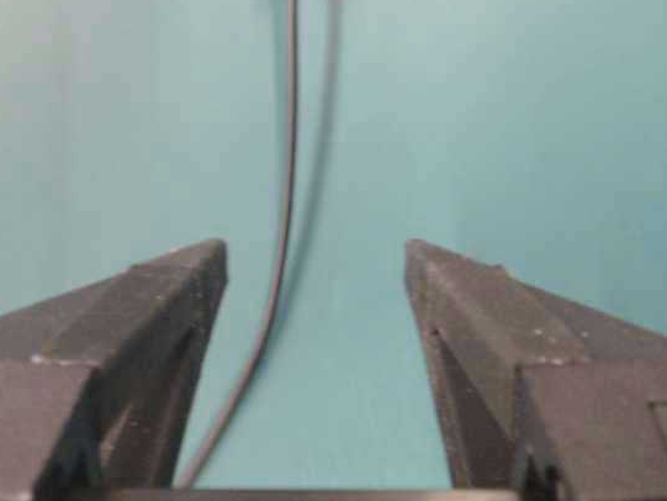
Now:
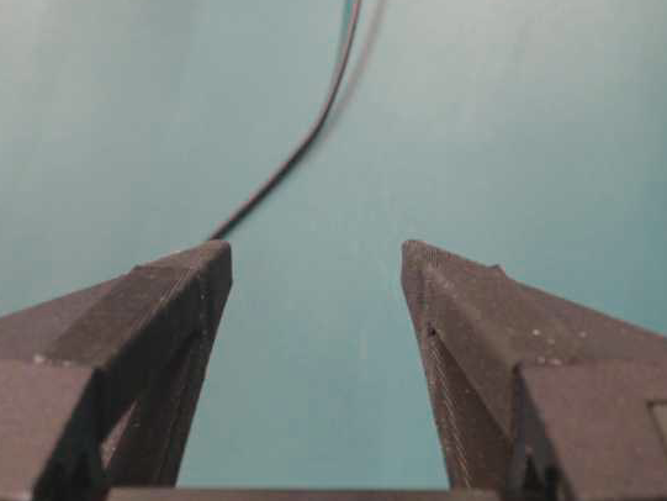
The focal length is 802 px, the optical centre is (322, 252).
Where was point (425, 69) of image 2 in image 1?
[399, 174]
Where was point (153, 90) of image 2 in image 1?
[27, 284]
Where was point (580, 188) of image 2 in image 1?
hidden
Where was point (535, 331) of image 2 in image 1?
on the gripper
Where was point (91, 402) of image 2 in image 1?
on the gripper
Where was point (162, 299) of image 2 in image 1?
on the gripper
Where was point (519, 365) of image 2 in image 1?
on the gripper
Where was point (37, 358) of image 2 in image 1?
on the gripper
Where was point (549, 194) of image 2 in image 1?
hidden
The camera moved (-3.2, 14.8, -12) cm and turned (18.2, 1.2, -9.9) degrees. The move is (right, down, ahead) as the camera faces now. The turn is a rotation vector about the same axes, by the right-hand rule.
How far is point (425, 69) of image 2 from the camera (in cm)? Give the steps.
Same point in image 1: (399, 174)
Lens distortion: small
Corrected for the turn = (399, 174) rotated by (-18.2, -1.2, 9.9) degrees = (374, 444)
Parallax in y = 444 − 69 = 375 px
Pixels from centre = 444 − 252 = 192 px
Depth = (focal length × move down − pixels from centre × move ahead) / parallax = (802 × 14.8 − 192 × (-12)) / 375 = (11869.6 − (-2304)) / 375 = 14173.6 / 375 = 37.8 cm
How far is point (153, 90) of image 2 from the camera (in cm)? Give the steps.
Same point in image 1: (27, 284)
Lens distortion: small
Corrected for the turn = (27, 284) rotated by (-18.2, -1.2, 9.9) degrees = (-33, 493)
Parallax in y = 493 − 90 = 403 px
Pixels from centre = 493 − 252 = 241 px
Depth = (focal length × move down − pixels from centre × move ahead) / parallax = (802 × 14.8 − 241 × (-12)) / 403 = (11869.6 − (-2892)) / 403 = 14761.6 / 403 = 36.6 cm
